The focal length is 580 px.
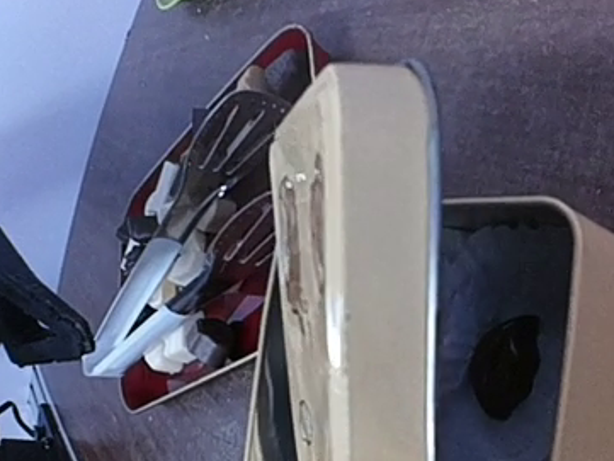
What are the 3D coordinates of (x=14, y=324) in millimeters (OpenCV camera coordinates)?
(-133, 39, 237)

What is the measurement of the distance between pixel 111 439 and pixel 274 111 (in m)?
0.322

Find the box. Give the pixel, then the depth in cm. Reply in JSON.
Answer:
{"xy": [599, 451], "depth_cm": 11.6}

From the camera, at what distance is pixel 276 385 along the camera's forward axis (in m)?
0.191

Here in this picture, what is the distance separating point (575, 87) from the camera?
17.4cm

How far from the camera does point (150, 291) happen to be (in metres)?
0.343

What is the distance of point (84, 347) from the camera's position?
0.216 m

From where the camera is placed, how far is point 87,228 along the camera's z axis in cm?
61.2

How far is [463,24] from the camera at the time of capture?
222 millimetres

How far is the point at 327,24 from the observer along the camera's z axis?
0.996 feet

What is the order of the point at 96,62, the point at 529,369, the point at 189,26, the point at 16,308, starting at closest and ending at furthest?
1. the point at 529,369
2. the point at 16,308
3. the point at 189,26
4. the point at 96,62

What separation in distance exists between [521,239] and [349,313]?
4.48 inches

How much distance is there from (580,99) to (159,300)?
26.3cm

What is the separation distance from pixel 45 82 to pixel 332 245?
711 millimetres

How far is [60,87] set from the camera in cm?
68.0

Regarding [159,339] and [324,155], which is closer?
[324,155]

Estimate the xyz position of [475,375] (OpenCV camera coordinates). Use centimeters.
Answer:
(5.1, 4.4, 16.8)

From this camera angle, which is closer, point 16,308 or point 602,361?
point 602,361
